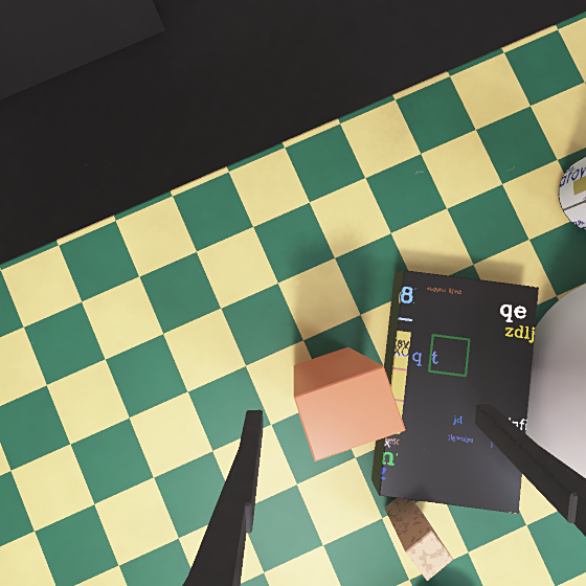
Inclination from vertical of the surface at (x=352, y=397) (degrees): 90°
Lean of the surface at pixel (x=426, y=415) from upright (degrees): 90°
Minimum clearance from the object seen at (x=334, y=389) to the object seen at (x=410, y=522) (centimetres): 9.3 centimetres
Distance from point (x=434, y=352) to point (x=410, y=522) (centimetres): 12.6 centimetres
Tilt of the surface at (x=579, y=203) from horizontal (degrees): 90°
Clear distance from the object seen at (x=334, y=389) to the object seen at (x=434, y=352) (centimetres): 1.7 centimetres
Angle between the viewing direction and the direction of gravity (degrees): 4°
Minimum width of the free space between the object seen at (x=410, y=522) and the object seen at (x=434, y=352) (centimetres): 0.5 centimetres
